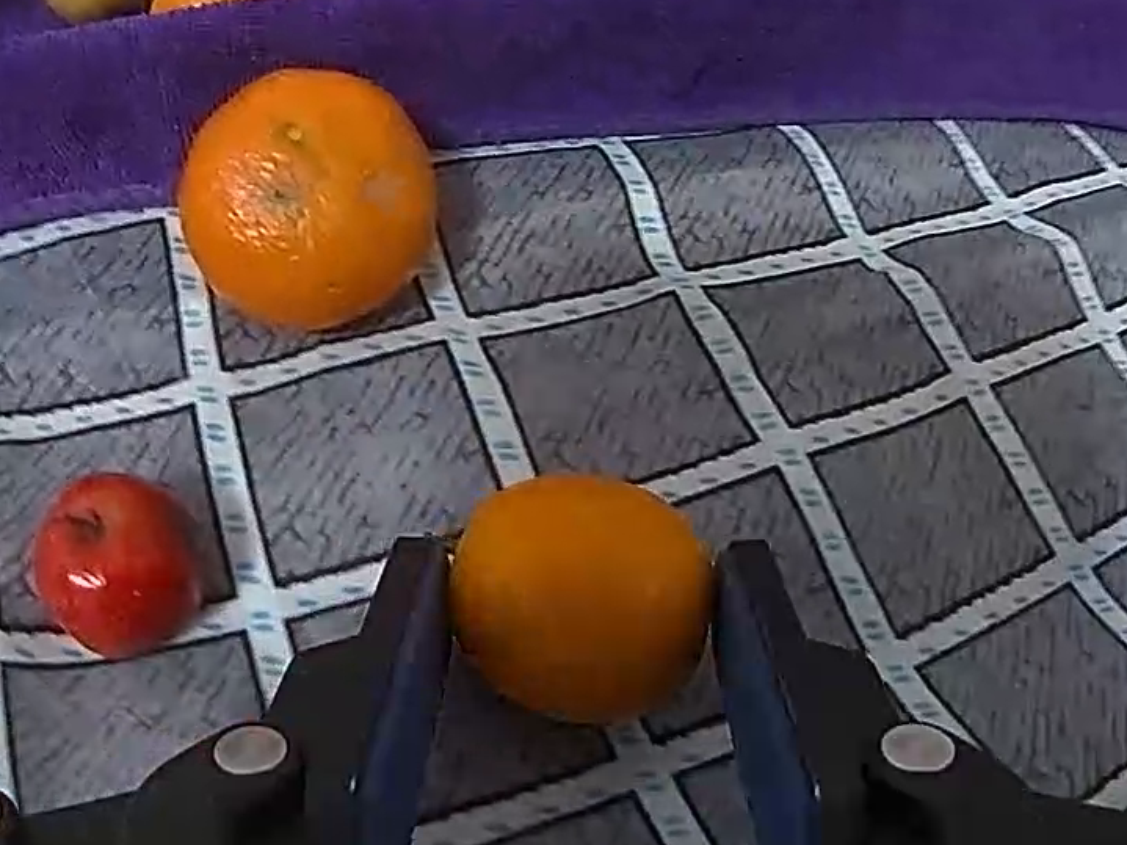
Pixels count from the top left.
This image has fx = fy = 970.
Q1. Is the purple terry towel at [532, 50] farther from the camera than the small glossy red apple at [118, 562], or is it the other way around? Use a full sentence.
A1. Ranking the purple terry towel at [532, 50] and the small glossy red apple at [118, 562] by depth, the farther comes out as the purple terry towel.

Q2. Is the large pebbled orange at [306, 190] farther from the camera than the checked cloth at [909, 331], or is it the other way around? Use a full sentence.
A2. Ranking the large pebbled orange at [306, 190] and the checked cloth at [909, 331] by depth, the farther comes out as the checked cloth.

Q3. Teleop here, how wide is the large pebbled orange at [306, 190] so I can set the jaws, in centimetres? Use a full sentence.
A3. Width-wise, the large pebbled orange at [306, 190] comes in at 4.0 centimetres.

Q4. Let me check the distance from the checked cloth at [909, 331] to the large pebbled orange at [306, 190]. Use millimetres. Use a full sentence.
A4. From the checked cloth at [909, 331] to the large pebbled orange at [306, 190] it is 110 millimetres.

